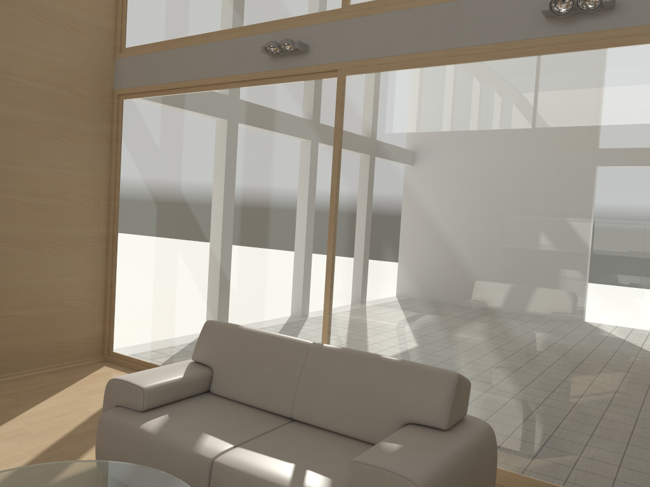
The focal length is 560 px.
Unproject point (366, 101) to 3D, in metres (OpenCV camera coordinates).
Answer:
(0.29, -1.00, 3.96)

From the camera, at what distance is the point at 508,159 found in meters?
3.41

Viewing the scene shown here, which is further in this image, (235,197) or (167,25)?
(167,25)

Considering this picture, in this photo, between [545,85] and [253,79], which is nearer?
[545,85]

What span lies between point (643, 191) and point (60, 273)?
474cm

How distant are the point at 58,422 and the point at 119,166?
2.55m

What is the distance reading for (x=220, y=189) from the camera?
15.7ft

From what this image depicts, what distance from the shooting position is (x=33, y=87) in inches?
192

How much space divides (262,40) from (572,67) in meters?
2.37

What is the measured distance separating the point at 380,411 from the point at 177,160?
10.4 feet

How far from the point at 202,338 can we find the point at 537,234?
220 cm

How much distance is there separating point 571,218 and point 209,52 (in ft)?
10.6

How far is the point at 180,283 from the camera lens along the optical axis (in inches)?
200

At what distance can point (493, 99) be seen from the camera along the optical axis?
136 inches

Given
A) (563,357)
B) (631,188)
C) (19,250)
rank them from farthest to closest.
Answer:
(19,250) > (563,357) > (631,188)

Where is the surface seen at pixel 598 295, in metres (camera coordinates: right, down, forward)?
(1.53, 0.29, 3.14)

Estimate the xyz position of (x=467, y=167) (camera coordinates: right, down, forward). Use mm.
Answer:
(899, -479, 3552)

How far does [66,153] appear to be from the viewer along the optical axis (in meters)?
5.18

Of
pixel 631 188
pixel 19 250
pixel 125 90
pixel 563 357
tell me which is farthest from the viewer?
pixel 125 90

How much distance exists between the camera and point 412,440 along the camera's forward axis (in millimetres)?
2591

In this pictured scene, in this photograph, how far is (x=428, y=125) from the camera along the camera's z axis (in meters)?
3.70

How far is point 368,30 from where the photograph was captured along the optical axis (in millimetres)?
3938
